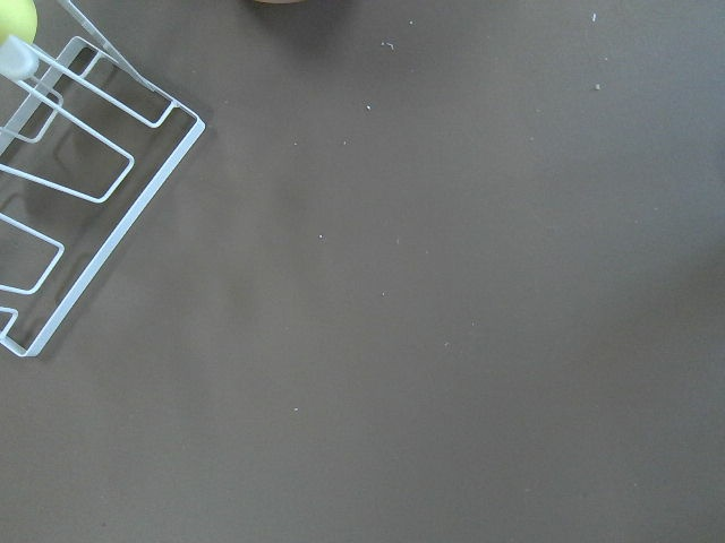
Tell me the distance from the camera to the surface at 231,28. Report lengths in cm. 42.8 cm
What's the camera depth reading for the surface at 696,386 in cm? 38.2 cm
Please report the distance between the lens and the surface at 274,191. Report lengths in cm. 41.1 cm
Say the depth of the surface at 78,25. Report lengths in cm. 43.1 cm
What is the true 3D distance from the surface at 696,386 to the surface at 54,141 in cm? 52.5 cm
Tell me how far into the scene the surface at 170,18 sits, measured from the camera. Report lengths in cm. 43.1 cm
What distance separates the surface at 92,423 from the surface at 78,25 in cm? 32.1 cm
